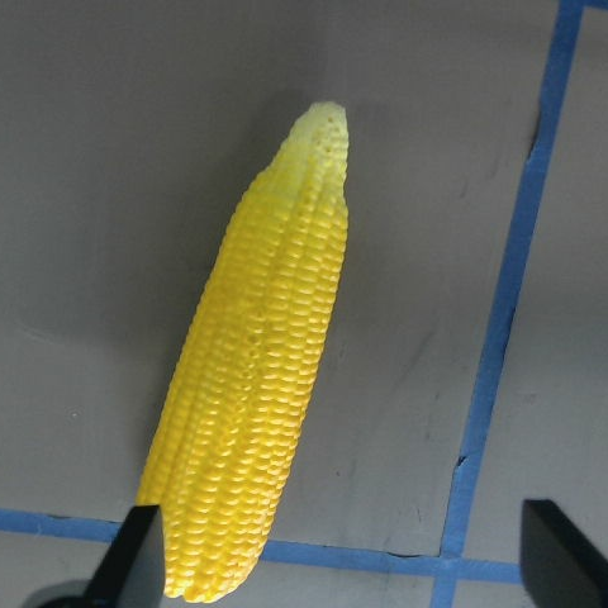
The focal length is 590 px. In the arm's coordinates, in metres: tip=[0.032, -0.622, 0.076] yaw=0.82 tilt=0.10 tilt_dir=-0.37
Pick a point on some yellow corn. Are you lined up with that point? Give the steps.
Yellow corn: pixel (227, 436)
Spot straight below the gripper: (313, 407)
Error right in the picture: about -0.032 m
Error up in the picture: about 0.007 m, after correcting for the viewing angle (in raw pixels, the point is below the landing spot)
Picture right, in the arm's axes = (cos(yaw), sin(yaw)) = (cos(0.82), sin(0.82)) = (0.682, 0.731)
Picture up, in the arm's axes = (-sin(yaw), cos(yaw)) = (-0.731, 0.682)
Move = error right * picture right + error up * picture up = -0.032 * (0.682, 0.731) + 0.007 * (-0.731, 0.682) = (-0.027, -0.019) m
Target = tip + move = (0.032, -0.622) + (-0.027, -0.019) = (0.005, -0.641) m
Distance to move = sqrt((-0.027)^2 + (-0.019)^2) = 0.033 m
Lined up (within 0.02 m)? 0.033 >= 0.02, so no
